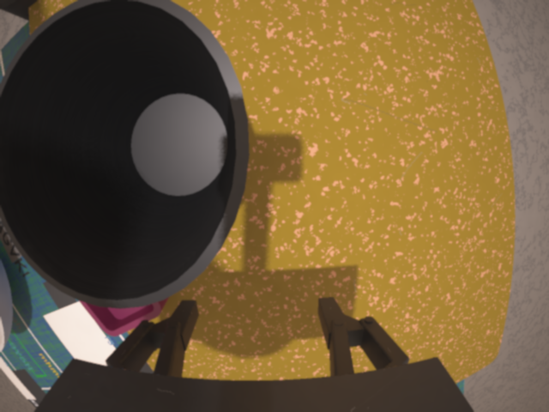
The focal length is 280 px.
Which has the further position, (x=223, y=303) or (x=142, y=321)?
(x=223, y=303)

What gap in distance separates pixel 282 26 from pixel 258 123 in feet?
0.198

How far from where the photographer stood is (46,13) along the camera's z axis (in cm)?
12.4

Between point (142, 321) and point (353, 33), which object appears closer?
point (142, 321)

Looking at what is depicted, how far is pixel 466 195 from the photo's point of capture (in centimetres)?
16.7

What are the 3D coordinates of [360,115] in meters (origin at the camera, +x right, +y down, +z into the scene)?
(0.050, -0.053, 0.153)

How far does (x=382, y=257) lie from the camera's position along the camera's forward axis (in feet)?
0.571

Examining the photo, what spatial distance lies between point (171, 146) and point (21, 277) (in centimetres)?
19.2

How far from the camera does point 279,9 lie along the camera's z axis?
5.38 inches

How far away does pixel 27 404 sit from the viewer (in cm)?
116.9

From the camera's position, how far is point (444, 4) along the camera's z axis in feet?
0.443

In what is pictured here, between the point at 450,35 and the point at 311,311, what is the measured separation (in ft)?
0.702

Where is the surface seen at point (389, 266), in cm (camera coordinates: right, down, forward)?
(7.8, 4.1, 17.6)

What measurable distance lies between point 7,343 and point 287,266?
33.8 centimetres

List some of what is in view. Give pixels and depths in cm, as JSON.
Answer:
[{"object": "cup", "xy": [121, 150], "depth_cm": 13.8}]

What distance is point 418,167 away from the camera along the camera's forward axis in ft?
0.529

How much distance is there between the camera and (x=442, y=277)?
18.1 centimetres

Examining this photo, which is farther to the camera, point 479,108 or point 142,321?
point 479,108
